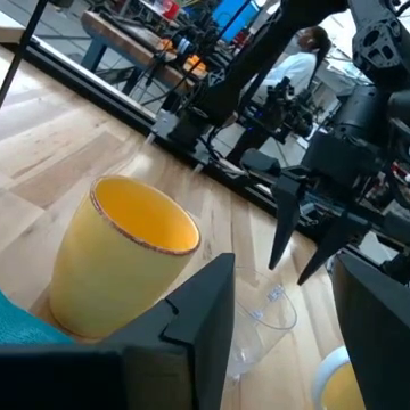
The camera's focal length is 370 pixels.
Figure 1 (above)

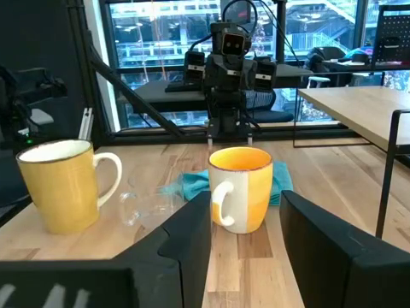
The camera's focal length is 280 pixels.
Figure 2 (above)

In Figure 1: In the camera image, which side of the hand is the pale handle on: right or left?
right
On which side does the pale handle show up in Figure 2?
left
